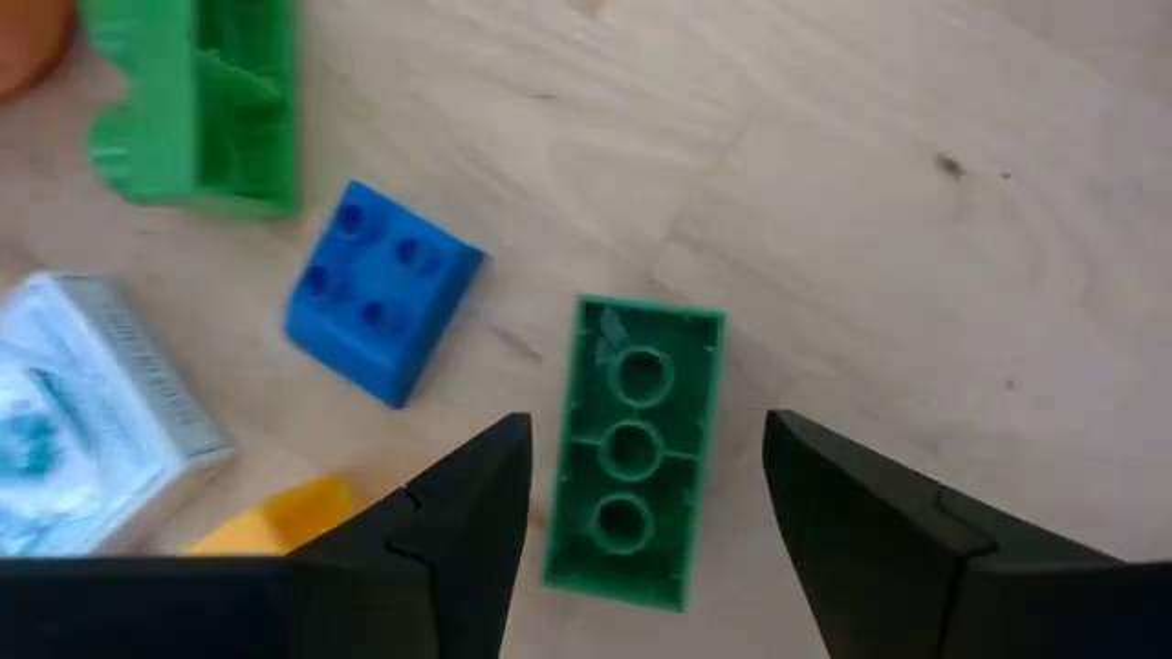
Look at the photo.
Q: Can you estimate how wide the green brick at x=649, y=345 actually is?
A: Something like 3.1 cm.
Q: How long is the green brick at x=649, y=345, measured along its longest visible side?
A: 6.3 cm end to end.
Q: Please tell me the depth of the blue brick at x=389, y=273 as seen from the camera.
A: It's roughly 13.6 cm from the lens.
